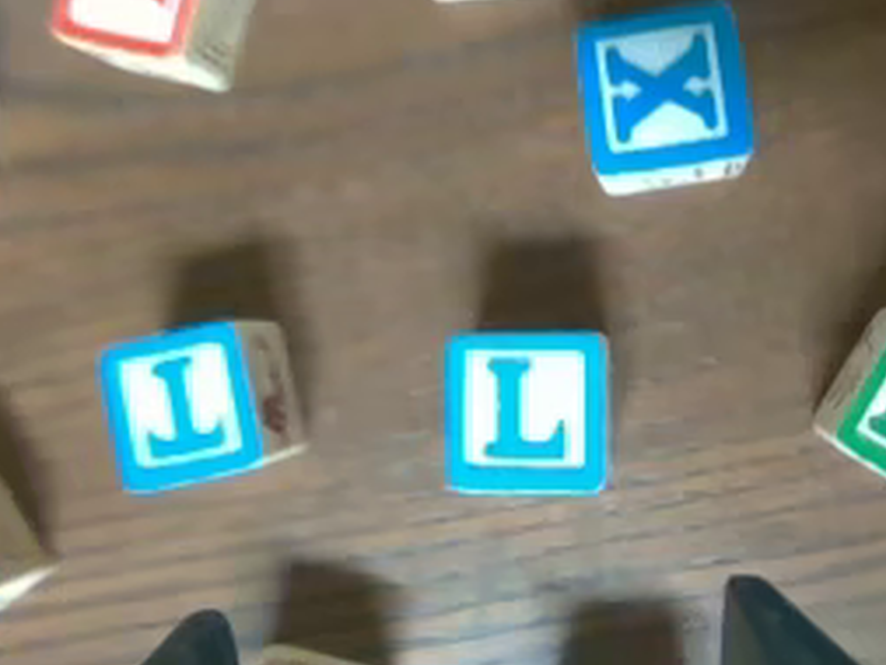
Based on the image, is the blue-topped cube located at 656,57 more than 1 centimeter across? Yes.
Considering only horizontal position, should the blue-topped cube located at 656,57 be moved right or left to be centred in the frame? Left.
